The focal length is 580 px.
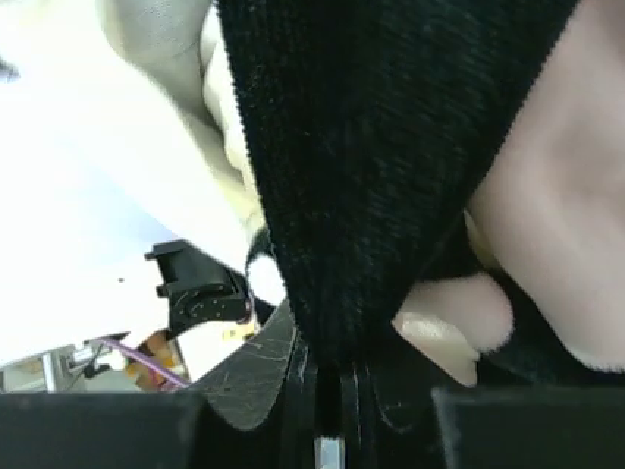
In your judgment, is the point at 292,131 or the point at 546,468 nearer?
the point at 546,468

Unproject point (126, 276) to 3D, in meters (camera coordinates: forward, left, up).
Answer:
(0.555, 0.176, -0.039)

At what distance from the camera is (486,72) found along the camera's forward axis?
0.074m

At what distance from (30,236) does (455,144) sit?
0.835m

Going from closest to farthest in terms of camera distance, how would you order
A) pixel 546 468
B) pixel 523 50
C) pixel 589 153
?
pixel 546 468 → pixel 523 50 → pixel 589 153

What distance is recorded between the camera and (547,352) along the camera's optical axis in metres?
0.128

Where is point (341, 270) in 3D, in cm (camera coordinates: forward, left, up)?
(8.7, -0.4, -0.5)

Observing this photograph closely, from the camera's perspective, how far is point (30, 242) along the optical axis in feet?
2.660

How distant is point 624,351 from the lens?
0.113 metres

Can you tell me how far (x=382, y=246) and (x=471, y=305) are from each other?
0.046m

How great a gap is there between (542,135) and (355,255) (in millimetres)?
43

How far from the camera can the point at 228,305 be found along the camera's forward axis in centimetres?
59.3

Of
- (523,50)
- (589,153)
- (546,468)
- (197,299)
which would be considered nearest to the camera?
(546,468)

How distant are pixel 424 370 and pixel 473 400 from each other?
0.160 feet

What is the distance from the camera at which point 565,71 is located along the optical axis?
0.313 ft

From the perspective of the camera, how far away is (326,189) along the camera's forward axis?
84 millimetres

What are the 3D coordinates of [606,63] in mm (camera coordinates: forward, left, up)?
(95, -50, 29)

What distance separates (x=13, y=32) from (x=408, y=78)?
0.183m

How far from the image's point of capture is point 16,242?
80.3cm

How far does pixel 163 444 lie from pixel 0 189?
2.739 ft

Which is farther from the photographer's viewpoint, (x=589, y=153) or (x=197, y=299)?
(x=197, y=299)

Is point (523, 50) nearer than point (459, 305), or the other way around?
point (523, 50)

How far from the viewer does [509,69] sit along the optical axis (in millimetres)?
74
